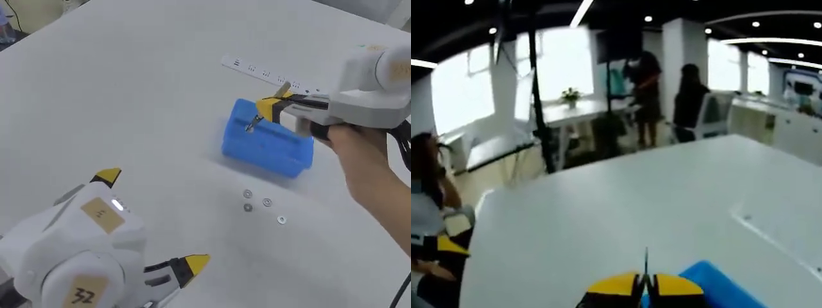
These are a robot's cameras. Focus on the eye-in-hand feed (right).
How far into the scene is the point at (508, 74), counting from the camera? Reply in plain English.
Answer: 3.46 m, roughly.
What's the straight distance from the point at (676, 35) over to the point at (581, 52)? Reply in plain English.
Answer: roughly 1.94 m
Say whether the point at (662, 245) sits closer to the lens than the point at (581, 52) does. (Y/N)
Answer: Y
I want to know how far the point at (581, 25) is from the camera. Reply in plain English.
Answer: It's about 3.58 m away.
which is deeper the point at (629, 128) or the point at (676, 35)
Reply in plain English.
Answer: The point at (676, 35) is more distant.
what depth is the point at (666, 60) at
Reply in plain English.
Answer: The depth is 3.64 m.
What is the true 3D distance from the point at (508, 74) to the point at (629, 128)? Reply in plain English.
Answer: 2.95 m or so.
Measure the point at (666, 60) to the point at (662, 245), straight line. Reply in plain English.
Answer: Approximately 4.01 m.
